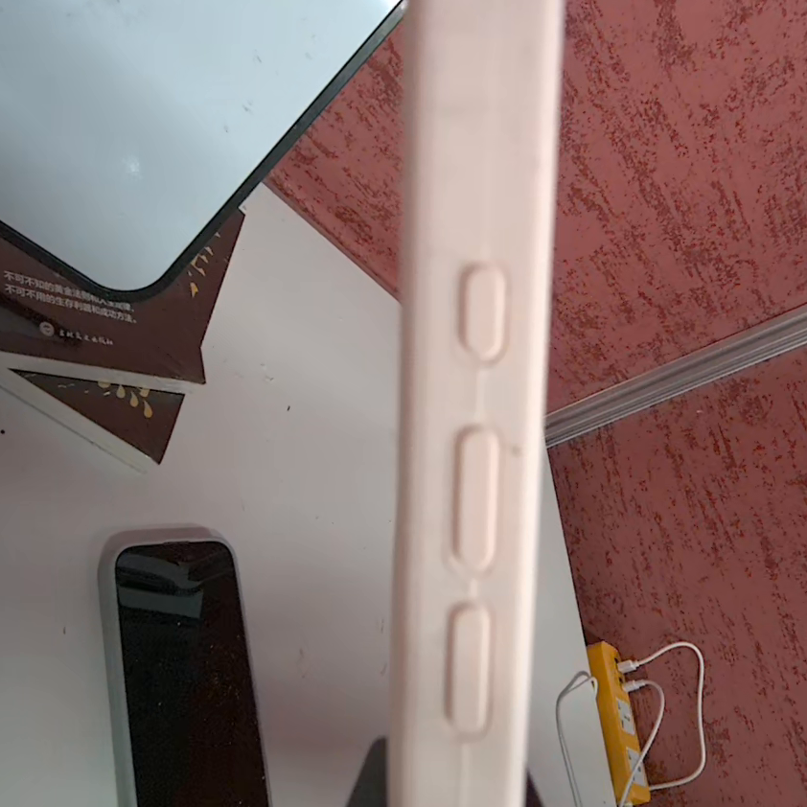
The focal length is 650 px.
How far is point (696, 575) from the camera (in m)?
0.80
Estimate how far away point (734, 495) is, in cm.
80.8
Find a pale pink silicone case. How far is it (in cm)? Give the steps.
Position in the image: (484, 23)
Edges: (402, 417), (543, 422)
Span in the image = √((543 − 402)² + (422 − 417)²) = 141 px
Physical span ≈ 1.1 cm
Depth = focal length × physical span ÷ span in the image = 650 × 1.1 ÷ 141 = 5.1 cm
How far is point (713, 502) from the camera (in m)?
0.82
